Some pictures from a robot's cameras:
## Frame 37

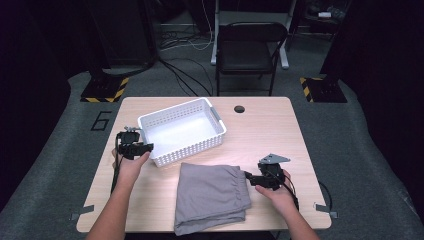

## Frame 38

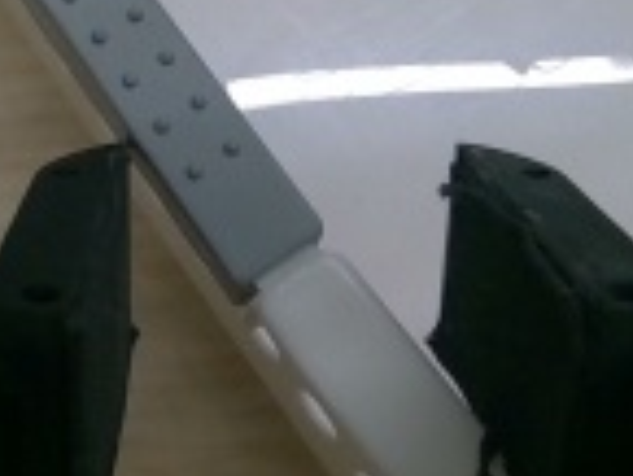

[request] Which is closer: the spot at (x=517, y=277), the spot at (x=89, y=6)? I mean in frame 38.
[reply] the spot at (x=517, y=277)
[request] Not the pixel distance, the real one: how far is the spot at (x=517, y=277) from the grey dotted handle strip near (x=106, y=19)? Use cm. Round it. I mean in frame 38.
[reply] about 6 centimeters
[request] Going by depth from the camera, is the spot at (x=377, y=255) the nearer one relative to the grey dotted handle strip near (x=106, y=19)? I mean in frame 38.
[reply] no
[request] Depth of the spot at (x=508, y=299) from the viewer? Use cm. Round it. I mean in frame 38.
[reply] about 9 centimeters
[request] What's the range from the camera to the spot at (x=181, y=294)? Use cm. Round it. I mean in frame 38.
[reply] about 18 centimeters
